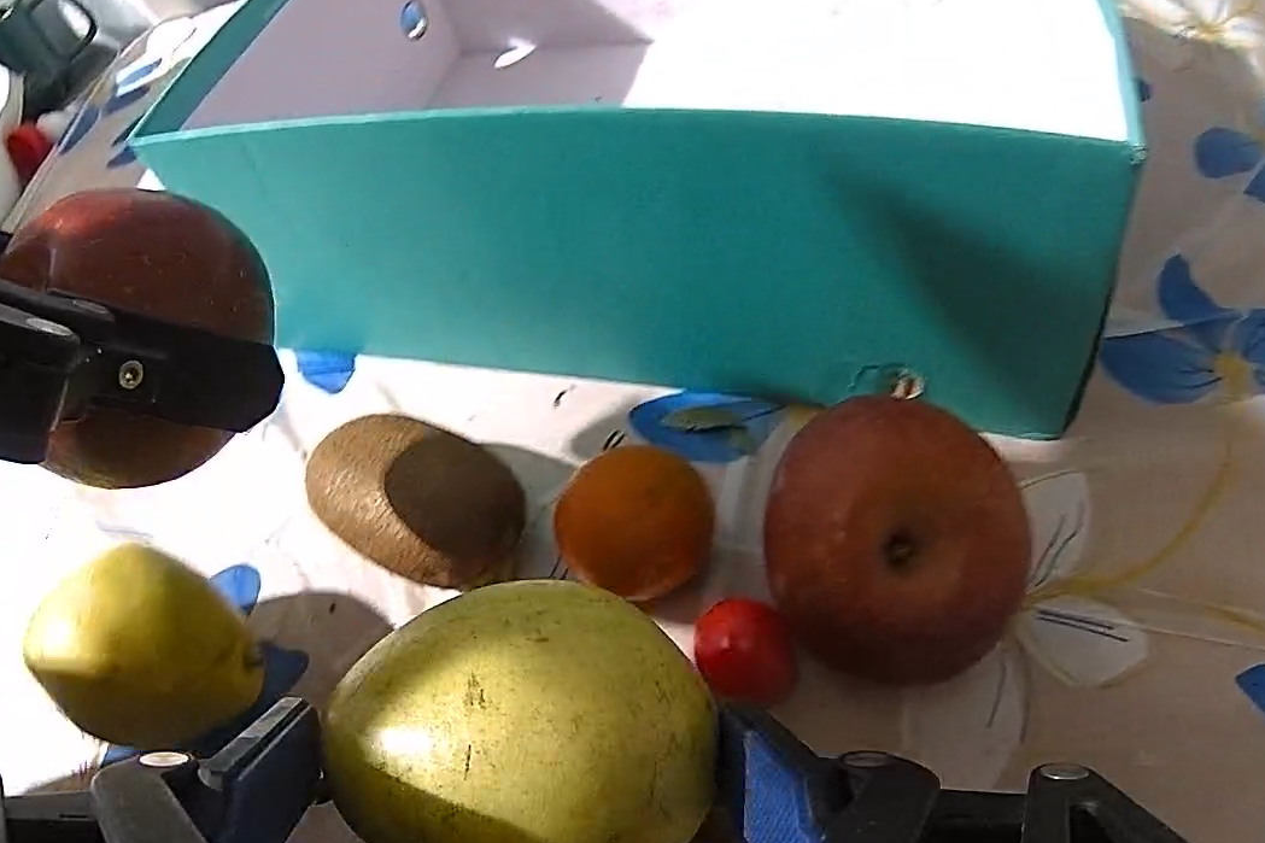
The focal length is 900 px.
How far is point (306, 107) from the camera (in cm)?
33.4
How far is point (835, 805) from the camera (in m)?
0.092
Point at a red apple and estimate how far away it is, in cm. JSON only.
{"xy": [892, 530], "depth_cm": 18.4}
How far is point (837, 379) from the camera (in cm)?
24.5
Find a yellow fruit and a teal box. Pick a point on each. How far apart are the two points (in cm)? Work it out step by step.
Yellow fruit: at (523, 747), depth ≈ 11.3 cm
Teal box: at (785, 116), depth ≈ 17.4 cm
Offset across the image ≈ 12.7 cm
Depth offset = 17.4 − 11.3 = 6.1 cm
Straight-line distance = √(offset across the image² + depth offset²) = √(12.7² + 6.1²) = 14.1 cm
